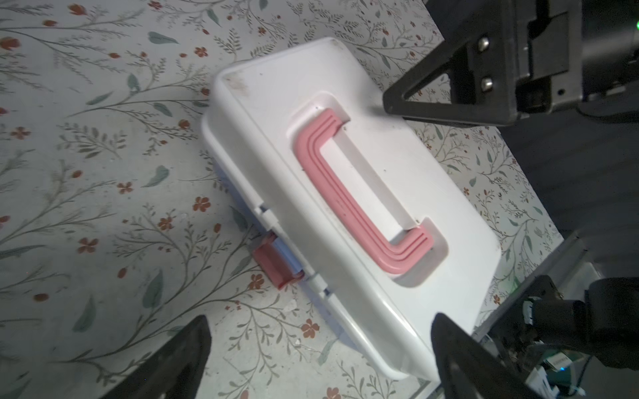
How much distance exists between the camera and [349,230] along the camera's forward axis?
6.01 inches

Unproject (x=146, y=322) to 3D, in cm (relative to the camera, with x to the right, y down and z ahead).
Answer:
(-14.9, 9.9, 19.3)

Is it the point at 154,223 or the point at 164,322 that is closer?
the point at 164,322

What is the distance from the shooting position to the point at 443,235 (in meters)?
0.182

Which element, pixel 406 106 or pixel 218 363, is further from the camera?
pixel 218 363

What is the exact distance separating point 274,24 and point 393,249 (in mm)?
391

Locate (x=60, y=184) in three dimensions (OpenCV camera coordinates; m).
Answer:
(-0.232, -0.013, 0.201)

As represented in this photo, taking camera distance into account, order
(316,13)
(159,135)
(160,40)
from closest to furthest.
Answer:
(159,135), (160,40), (316,13)

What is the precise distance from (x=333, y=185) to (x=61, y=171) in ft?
0.820

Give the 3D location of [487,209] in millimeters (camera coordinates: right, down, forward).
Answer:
(314, 18, 422)

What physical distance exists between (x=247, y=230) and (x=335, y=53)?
186 mm

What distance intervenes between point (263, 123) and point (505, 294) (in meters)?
0.448

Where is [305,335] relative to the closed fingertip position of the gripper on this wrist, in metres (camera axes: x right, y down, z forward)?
(-0.015, 0.083, 0.142)

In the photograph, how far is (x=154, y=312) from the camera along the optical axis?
0.197 m

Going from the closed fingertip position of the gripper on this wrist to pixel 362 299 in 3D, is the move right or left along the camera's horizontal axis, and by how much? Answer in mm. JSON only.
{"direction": "right", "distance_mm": 29}

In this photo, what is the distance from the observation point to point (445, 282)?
16.8cm

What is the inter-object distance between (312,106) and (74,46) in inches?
11.11

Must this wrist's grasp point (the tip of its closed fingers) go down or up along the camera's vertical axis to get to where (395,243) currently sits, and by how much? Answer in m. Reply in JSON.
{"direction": "up", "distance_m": 0.020}

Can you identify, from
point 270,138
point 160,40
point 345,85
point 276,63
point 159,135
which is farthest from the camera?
point 160,40

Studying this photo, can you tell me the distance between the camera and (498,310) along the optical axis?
351 mm

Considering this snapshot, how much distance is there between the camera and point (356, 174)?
0.176 m

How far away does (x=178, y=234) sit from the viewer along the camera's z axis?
0.730 feet

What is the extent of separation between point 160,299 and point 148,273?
25mm

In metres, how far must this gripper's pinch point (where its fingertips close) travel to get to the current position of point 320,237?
0.062

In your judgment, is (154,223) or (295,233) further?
(154,223)

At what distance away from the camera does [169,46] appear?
0.936 ft

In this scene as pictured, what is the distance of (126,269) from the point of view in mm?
199
